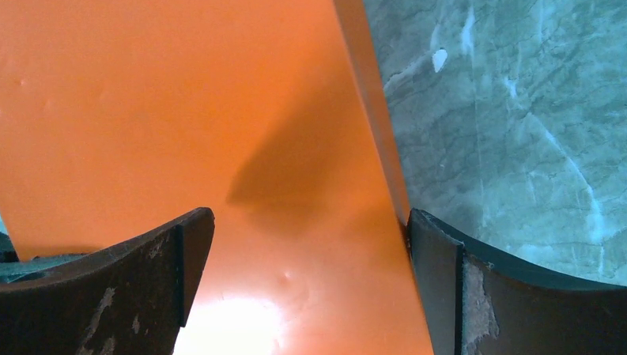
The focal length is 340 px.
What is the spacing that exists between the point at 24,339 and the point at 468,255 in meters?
0.095

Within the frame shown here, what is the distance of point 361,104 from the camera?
142mm

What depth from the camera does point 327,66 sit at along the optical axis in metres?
0.140

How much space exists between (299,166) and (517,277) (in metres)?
0.100

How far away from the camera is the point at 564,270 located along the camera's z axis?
0.520 feet

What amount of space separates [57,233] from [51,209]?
1.4 centimetres

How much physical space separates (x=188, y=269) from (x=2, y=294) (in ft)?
0.237

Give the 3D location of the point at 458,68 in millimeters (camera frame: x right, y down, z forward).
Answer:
(73, -54, 167)

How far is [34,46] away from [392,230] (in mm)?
197

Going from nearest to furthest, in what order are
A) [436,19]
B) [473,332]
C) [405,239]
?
[473,332], [405,239], [436,19]

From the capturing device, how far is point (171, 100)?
16.5 cm

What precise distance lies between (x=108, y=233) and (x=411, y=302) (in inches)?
6.24

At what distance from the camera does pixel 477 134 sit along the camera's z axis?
168mm

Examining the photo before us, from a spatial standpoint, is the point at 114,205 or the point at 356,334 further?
the point at 114,205

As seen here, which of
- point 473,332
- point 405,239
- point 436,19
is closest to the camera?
point 473,332

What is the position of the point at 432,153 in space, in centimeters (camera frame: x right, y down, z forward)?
(6.4, -1.3, 18.3)

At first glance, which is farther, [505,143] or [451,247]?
[505,143]

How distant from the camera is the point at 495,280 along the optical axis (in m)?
0.074

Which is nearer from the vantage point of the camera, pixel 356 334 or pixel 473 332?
pixel 473 332

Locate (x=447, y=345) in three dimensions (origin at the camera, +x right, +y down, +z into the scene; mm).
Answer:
(40, 51, 103)

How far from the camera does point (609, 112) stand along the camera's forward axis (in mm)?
138

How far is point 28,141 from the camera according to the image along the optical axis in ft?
0.604

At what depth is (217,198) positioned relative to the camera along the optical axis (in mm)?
169
